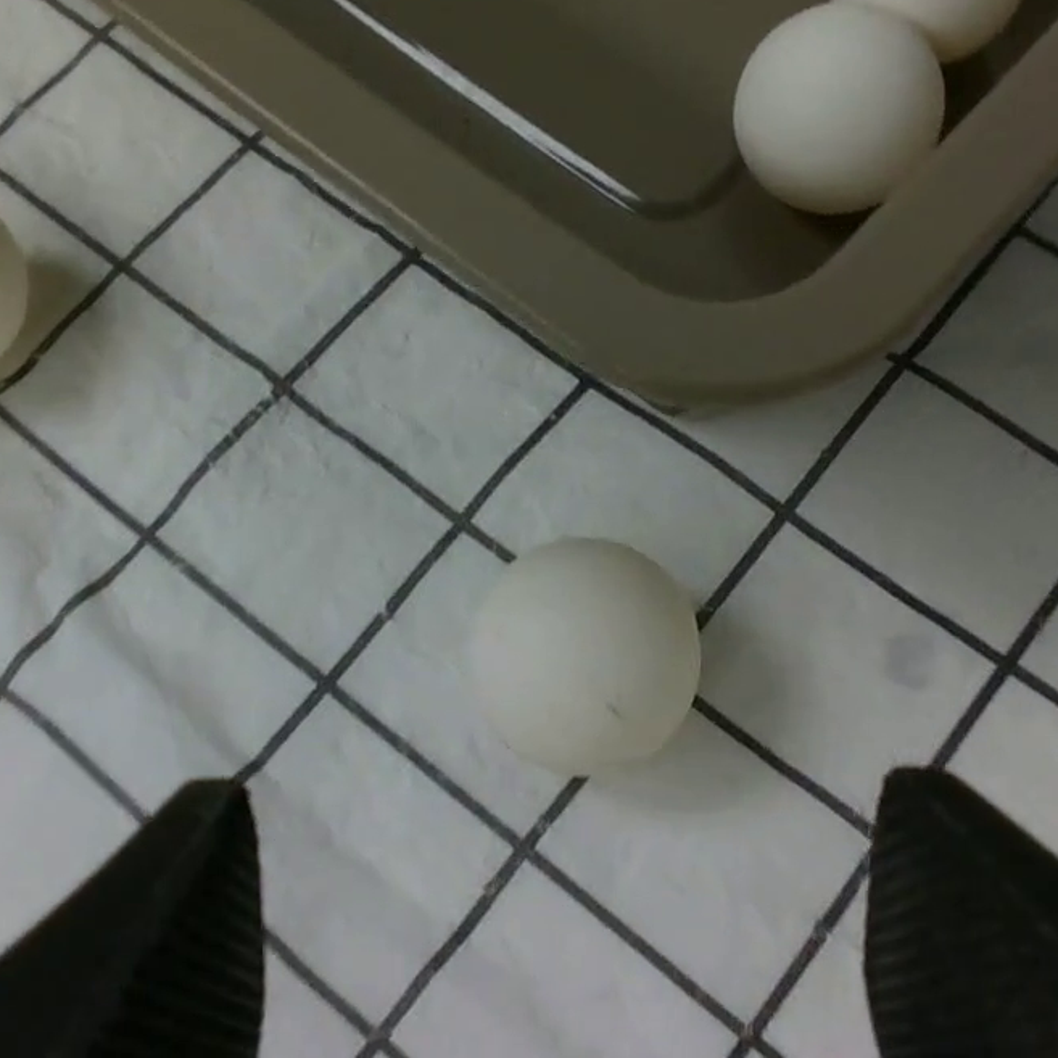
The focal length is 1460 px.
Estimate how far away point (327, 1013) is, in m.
0.249
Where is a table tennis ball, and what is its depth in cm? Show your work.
Pixel: (843, 86)
Edges: (760, 182), (913, 29)
Size in pixels = √((913 - 760)² + (182 - 29)²) = 216 px
True size ≈ 3.9 cm
Depth = focal length × true size / size in pixels = 1460 × 3.9 / 216 = 26.4 cm
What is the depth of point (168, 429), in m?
0.297
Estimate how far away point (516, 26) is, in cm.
32.6
